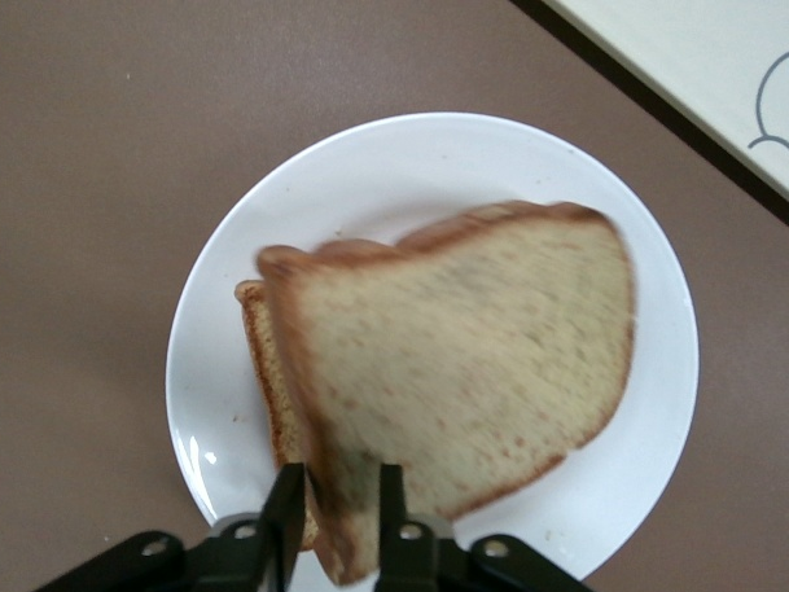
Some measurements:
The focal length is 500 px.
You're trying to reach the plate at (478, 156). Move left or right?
Right
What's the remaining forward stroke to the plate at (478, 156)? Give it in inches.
Roughly 2.0 inches
